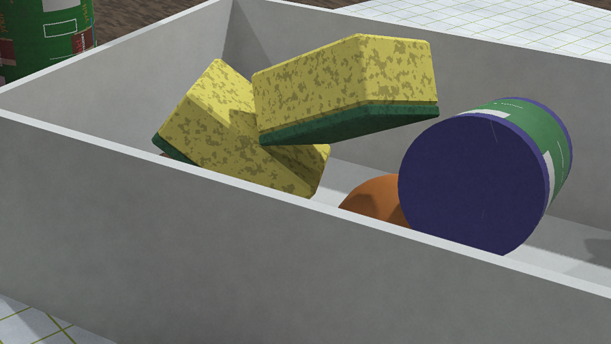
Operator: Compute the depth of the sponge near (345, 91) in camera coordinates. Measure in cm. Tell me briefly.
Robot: Roughly 37.2 cm from the viewpoint.
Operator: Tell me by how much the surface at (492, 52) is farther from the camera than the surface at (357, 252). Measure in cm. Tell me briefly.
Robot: Approximately 20.2 cm.
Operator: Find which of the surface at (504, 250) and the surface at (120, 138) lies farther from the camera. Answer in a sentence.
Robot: The more distant is the surface at (120, 138).
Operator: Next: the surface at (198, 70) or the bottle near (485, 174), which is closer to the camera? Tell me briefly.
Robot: Looks like the bottle near (485, 174).
